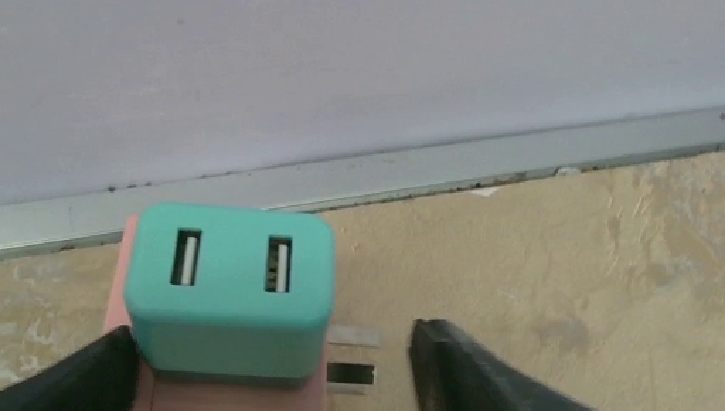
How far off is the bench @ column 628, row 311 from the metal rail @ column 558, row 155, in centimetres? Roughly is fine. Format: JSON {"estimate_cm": 8}
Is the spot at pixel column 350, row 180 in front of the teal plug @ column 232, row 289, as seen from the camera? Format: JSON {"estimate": false}
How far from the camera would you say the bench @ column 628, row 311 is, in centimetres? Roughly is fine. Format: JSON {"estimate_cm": 25}
